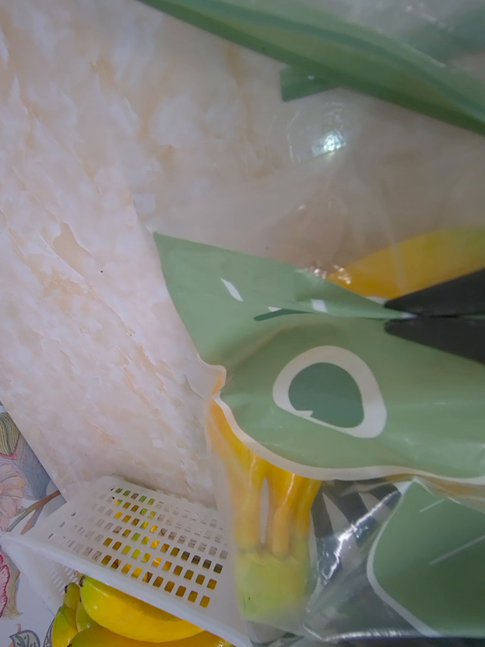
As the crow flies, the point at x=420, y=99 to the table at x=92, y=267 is 21.8 centimetres.
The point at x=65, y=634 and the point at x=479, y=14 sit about 55.4 centimetres from each other.
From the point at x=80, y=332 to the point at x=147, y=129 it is 18.4 centimetres.
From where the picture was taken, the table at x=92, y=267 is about 23.6 centimetres away.
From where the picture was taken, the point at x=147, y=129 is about 17.2 centimetres away.
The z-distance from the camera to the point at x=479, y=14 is 11.5 centimetres.
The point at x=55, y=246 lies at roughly 23.7 centimetres from the camera.
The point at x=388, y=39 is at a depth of 12.3 centimetres.
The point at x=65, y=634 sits 32.4 centimetres from the camera.
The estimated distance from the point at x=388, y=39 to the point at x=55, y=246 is 23.4 centimetres.
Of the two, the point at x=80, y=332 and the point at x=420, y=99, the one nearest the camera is the point at x=420, y=99.
